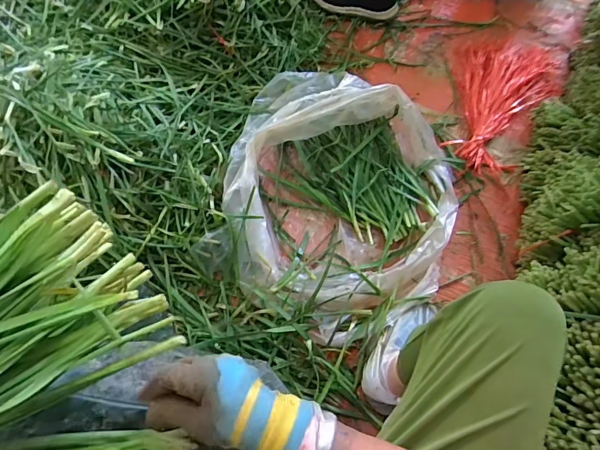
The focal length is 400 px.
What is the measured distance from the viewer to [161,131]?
0.88 metres

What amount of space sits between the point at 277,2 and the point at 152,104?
1.515ft

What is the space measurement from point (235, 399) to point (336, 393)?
47.0 centimetres

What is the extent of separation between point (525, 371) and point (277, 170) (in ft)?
2.21

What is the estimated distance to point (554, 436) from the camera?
541 millimetres

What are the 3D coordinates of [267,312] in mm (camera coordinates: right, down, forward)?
(-63, 172, 795)

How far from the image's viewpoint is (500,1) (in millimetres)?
1215

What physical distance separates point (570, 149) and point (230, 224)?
2.394 feet

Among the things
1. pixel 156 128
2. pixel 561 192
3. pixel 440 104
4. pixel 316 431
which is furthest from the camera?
pixel 440 104

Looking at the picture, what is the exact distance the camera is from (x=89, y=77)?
894mm

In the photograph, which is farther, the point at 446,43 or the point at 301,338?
the point at 446,43

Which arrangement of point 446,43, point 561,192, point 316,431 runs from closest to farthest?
point 316,431 → point 561,192 → point 446,43

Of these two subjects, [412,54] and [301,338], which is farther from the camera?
[412,54]

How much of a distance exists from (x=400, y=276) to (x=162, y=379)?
0.57m

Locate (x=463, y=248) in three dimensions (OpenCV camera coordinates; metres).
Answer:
(0.361, 0.051, 0.888)

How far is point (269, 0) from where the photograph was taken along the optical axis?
1.09 m

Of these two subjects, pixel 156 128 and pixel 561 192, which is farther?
pixel 156 128

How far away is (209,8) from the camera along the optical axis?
101.1cm

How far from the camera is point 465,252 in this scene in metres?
0.89

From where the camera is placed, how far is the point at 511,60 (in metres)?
1.07

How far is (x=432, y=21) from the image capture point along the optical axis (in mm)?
1158

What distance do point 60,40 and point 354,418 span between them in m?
1.16

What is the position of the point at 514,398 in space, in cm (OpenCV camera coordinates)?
(20.8, 16.8, 39.1)
